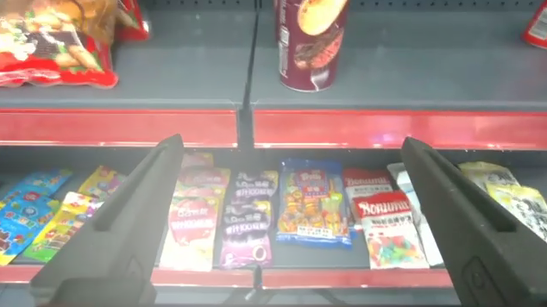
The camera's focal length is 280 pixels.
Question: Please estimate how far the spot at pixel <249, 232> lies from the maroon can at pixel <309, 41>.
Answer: 440 mm.

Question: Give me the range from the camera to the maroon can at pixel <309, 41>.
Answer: 271 mm.

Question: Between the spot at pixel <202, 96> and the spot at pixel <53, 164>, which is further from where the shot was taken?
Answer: The spot at pixel <53, 164>.

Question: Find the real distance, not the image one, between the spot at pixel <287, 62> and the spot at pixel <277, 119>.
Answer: 61 mm.

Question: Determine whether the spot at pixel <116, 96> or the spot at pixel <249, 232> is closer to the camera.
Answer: The spot at pixel <116, 96>.

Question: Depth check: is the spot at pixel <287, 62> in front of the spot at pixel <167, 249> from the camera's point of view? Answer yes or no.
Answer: Yes.

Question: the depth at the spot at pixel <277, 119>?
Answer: 286 mm.

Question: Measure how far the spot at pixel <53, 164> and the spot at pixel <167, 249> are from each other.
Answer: 453 mm.

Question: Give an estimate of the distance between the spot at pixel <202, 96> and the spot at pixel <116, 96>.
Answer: 93 mm.

